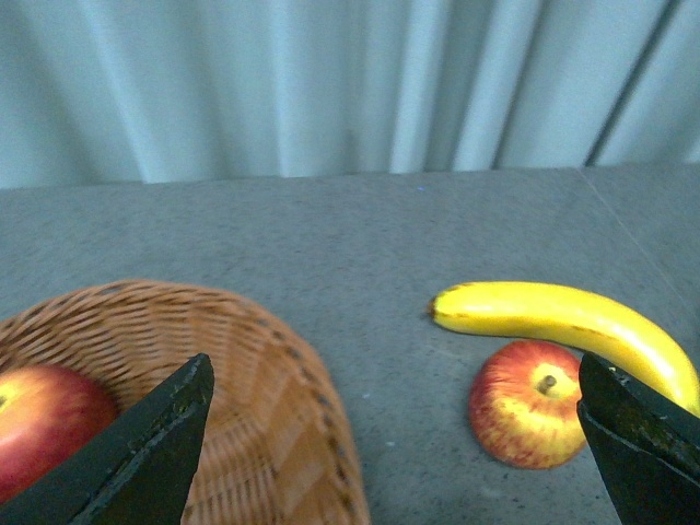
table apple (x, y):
(532, 401)
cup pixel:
Not found.
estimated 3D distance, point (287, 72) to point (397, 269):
0.200 meters.
